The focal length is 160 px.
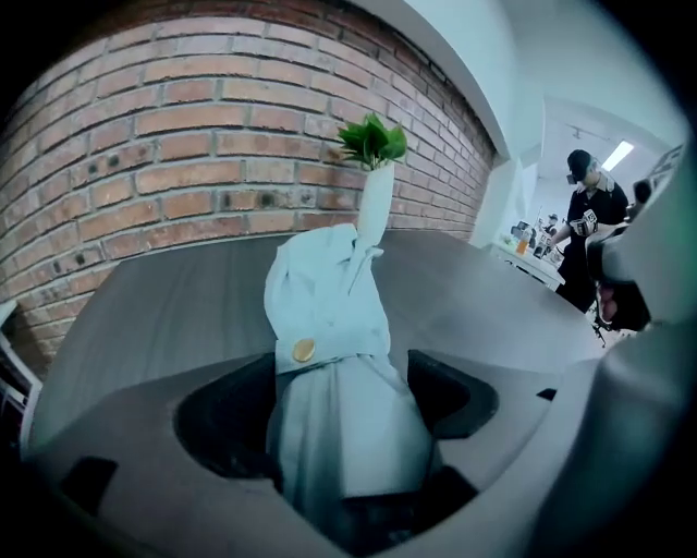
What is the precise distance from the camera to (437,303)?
24.2 cm

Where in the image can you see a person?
(588,219)

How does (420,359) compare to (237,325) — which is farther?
(237,325)

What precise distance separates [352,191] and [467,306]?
0.408 m

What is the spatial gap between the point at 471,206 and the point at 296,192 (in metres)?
1.191

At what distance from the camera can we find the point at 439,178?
633mm

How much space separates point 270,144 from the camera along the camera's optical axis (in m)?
0.277

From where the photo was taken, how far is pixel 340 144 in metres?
0.356

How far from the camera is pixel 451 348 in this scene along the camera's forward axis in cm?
16.8

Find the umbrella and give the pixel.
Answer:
(328,328)

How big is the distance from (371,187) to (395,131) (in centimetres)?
13.2

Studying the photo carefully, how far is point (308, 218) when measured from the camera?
1.362 ft

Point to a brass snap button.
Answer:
(303, 350)

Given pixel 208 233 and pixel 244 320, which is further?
pixel 208 233

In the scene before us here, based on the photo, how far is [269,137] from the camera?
0.878 feet

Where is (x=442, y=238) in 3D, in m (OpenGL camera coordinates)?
(0.421, 0.169, -0.672)

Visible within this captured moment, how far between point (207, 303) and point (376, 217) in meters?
0.366

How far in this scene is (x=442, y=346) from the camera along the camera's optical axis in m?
0.170

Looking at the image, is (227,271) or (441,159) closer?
(227,271)

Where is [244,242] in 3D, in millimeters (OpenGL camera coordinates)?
(-236, 75, -330)
